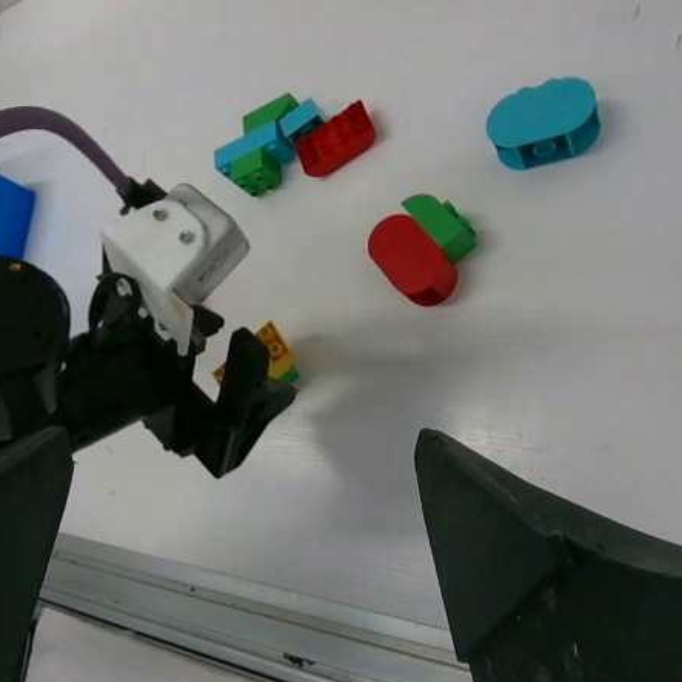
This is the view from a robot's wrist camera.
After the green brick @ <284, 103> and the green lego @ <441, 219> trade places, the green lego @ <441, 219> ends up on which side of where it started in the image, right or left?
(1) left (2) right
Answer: 1
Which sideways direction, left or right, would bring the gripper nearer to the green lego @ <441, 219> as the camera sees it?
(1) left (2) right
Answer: 2
